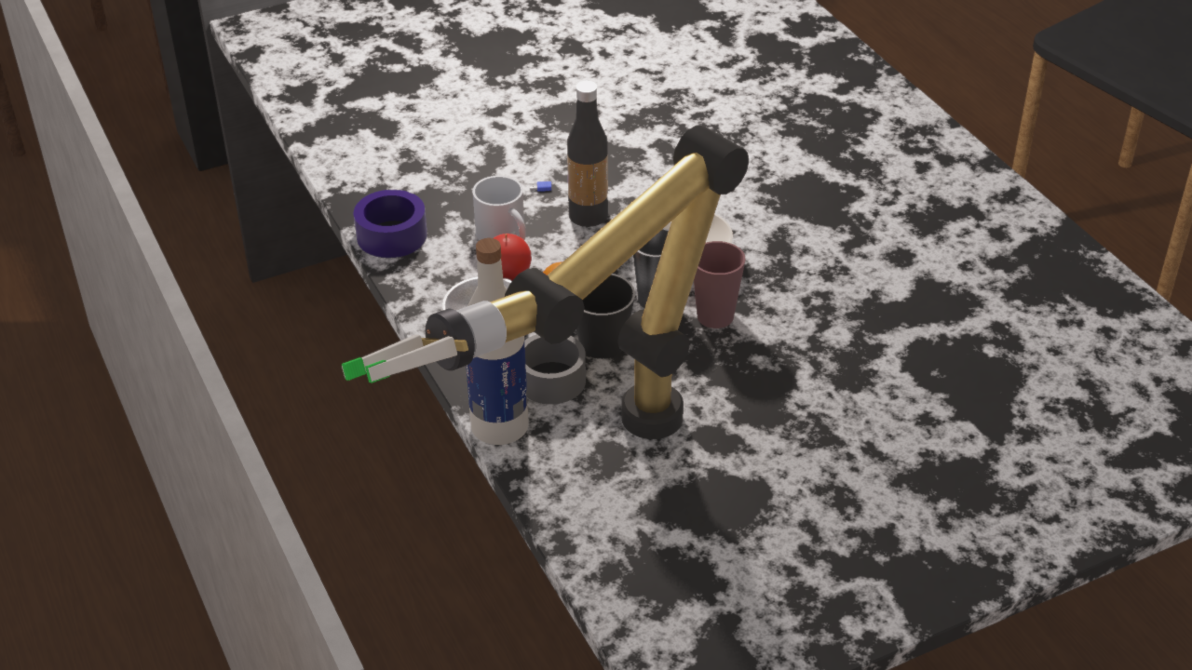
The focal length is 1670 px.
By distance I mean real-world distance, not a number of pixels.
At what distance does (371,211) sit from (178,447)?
1.532 ft

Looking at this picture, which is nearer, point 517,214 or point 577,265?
point 577,265

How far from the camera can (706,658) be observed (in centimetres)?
191.9

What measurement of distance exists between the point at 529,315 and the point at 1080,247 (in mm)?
1023

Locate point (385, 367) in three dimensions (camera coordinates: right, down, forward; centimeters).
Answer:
(-21.8, 3.3, 173.1)

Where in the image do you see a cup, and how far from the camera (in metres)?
[718,283], 2.284 metres

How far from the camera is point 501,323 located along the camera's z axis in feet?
5.967

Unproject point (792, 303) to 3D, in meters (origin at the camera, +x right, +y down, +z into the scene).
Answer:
(0.281, -0.045, 2.389)

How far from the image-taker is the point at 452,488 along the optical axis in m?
2.949

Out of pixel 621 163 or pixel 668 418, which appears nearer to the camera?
pixel 668 418

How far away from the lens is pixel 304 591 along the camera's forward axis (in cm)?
155.2

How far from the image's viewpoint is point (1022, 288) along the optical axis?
2410 mm

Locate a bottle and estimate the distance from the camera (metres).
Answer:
(497,368), 2.091 metres

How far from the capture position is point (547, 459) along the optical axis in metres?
2.160

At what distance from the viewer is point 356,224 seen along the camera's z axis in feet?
8.106

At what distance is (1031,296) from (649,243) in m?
0.555

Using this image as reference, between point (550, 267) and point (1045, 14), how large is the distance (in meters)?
2.245

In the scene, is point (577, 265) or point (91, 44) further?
point (91, 44)

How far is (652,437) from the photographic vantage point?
217.8cm
